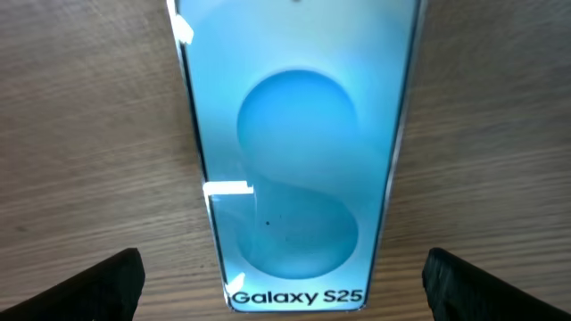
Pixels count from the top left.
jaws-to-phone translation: 0.3cm to the right, 6.0cm up, 1.8cm forward.
